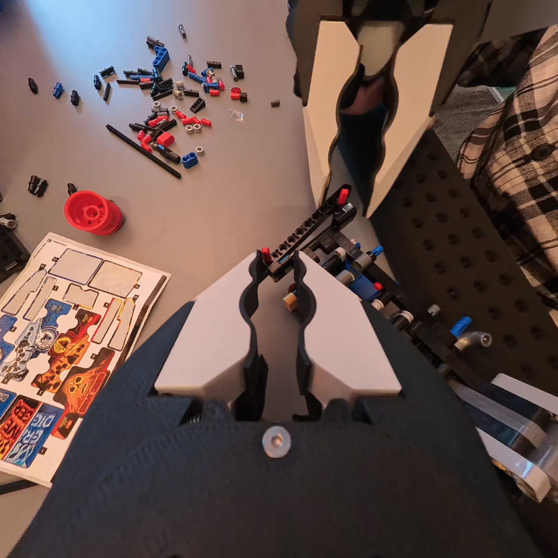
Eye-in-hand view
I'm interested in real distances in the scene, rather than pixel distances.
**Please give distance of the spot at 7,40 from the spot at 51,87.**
9.6cm or so.

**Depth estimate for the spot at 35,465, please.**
14.1cm from the camera.

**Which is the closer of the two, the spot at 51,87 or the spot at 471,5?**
The nearer one is the spot at 471,5.

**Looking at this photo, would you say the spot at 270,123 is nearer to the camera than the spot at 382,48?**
no

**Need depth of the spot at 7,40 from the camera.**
It's 26.3cm away.

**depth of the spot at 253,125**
It's about 24.9cm away.

